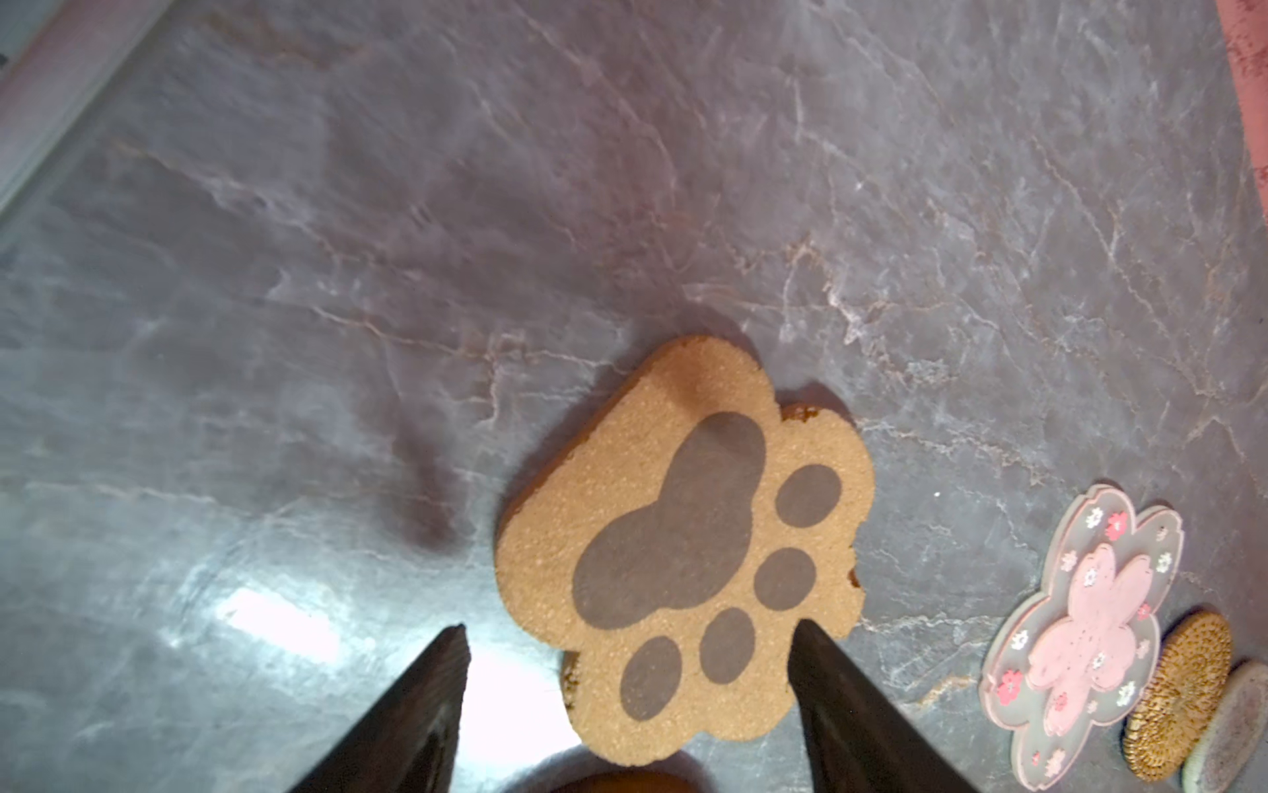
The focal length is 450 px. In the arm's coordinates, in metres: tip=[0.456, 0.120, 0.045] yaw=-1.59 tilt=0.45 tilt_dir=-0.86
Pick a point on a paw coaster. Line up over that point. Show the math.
Paw coaster: pixel (679, 549)
Going straight down, the gripper lands at: (590, 580)
Error right in the image ≈ 0.026 m
Error up in the image ≈ 0.003 m
Image right, in the arm's axes = (cos(yaw), sin(yaw)) = (cos(-1.59), sin(-1.59)) = (-0.019, -1.000)
Image up, in the arm's axes = (-sin(yaw), cos(yaw)) = (1.000, -0.019)
Move = error right × image right + error up × image up = 0.026 × (-0.019, -1.000) + 0.003 × (1.000, -0.019) = (0.003, -0.026) m
Goal = tip + move = (0.456, 0.120) + (0.003, -0.026) = (0.459, 0.094) m
Distance to move = √(0.003² + (-0.026)²) = 0.026 m
Lined up already (within 0.02 m)? 0.026 ≥ 0.02, so no
